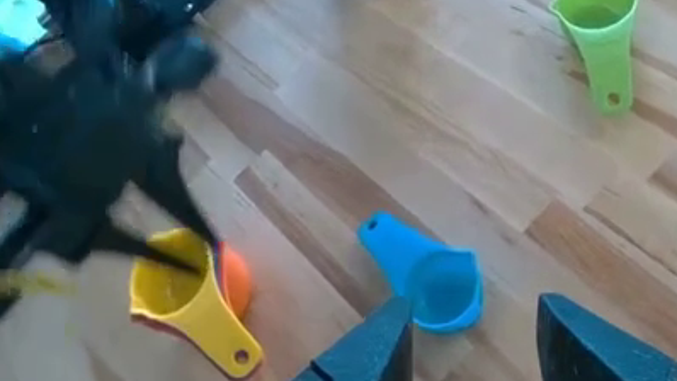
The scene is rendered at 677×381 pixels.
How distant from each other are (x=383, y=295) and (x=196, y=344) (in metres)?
0.14

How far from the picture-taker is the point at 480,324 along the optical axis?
0.39 m

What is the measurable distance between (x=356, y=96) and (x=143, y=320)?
0.27m

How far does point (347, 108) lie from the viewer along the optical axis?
534mm

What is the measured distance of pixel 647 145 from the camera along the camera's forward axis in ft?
1.30

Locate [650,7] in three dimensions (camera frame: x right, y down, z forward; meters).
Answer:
(0.270, -0.160, 0.449)

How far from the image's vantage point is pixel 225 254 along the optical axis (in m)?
0.46

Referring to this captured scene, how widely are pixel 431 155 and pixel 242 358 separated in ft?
0.73

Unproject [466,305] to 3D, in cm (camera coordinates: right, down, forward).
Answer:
(9.0, 8.0, 37.3)

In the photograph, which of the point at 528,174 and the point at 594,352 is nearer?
the point at 594,352

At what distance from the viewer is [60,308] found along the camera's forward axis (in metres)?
0.56

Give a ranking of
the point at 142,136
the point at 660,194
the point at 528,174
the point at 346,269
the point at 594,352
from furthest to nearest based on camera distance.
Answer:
1. the point at 346,269
2. the point at 528,174
3. the point at 660,194
4. the point at 142,136
5. the point at 594,352

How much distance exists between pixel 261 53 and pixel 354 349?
0.57m

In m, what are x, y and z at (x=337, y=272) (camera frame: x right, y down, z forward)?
(0.001, 0.068, 0.459)

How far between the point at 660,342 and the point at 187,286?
0.35 m

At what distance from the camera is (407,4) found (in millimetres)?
565

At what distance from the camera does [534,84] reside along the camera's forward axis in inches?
18.20

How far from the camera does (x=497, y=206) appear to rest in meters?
0.43

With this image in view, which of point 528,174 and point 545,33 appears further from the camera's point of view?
point 545,33

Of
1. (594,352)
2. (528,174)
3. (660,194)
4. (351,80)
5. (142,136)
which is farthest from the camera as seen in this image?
(351,80)

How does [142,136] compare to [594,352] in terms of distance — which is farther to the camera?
[142,136]

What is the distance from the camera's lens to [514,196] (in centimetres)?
42.4

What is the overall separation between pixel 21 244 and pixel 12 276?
16 mm
